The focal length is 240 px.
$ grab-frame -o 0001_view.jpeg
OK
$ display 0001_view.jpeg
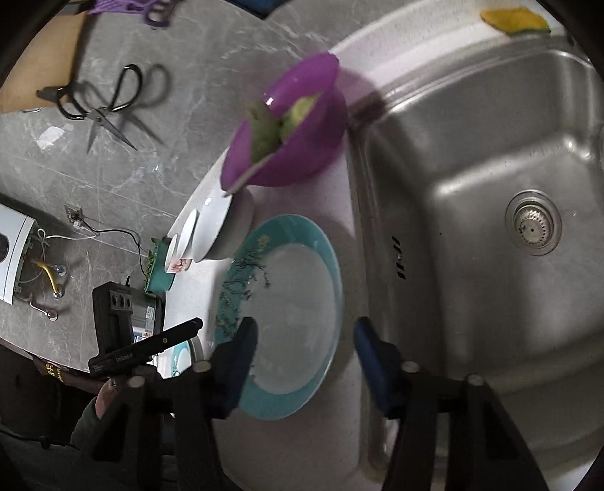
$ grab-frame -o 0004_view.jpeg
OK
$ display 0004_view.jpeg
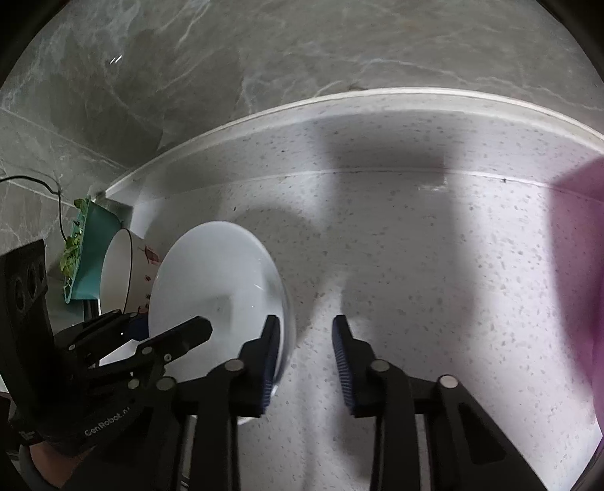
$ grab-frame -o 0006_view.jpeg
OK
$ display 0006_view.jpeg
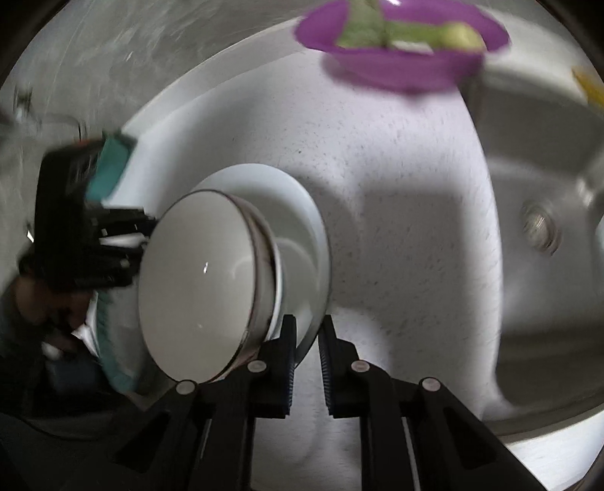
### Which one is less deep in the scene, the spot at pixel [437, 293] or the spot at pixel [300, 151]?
spot at pixel [437, 293]

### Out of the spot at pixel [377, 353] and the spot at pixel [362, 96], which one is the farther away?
spot at pixel [362, 96]

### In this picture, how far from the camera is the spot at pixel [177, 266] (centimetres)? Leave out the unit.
14.2

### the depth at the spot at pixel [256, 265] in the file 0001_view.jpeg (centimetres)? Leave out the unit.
29.4

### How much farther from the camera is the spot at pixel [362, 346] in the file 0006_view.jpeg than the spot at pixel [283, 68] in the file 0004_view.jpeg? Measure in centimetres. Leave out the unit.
4.1

